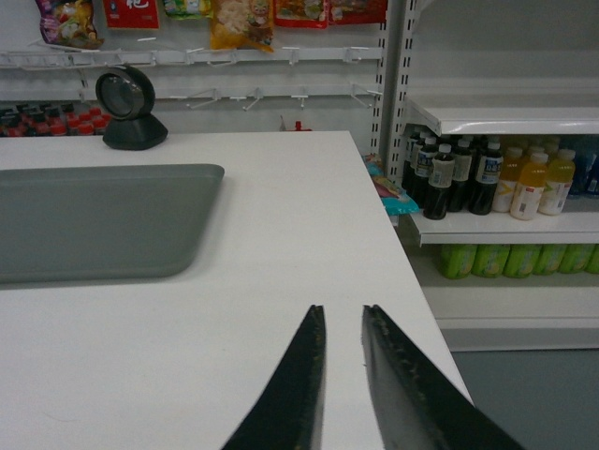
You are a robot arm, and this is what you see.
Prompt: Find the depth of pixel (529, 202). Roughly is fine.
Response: 1.05 m

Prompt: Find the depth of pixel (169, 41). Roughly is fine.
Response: 1.08 m

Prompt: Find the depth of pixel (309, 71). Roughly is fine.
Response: 1.14 m

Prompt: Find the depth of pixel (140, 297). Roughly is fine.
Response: 0.32 m

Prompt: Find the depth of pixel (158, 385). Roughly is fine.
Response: 0.24 m

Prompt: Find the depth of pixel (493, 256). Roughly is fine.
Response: 1.23 m

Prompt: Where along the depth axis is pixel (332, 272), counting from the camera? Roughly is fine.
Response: 0.35 m

